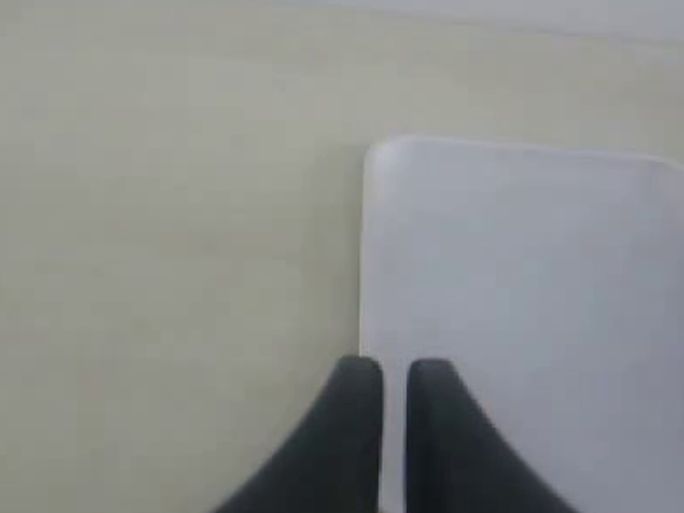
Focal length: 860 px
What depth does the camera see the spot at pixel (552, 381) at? around 360 millimeters
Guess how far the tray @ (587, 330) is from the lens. around 386 millimeters
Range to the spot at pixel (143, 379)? around 349 millimeters
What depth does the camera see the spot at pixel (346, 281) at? around 403 millimeters
